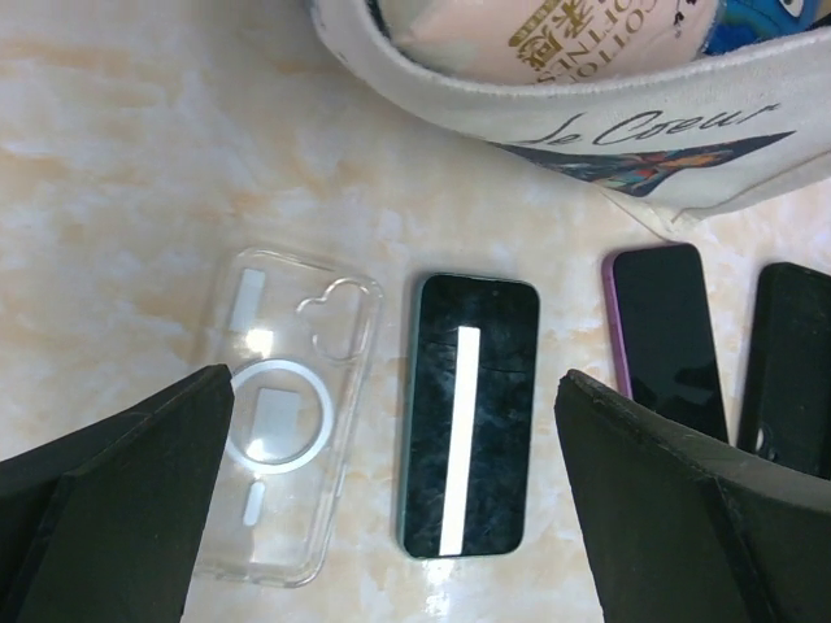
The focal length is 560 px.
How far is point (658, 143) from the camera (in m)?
0.175
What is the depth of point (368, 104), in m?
0.288
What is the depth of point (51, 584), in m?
0.073
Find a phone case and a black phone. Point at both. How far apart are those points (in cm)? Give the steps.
Phone case: pixel (296, 310), depth ≈ 27.4 cm
Black phone: pixel (477, 323), depth ≈ 29.5 cm
Offset across the image ≈ 9.2 cm
Depth offset = 29.5 - 27.4 = 2.1 cm
Distance = √(offset across the image² + depth offset²) = √(9.2² + 2.1²) = 9.4 cm
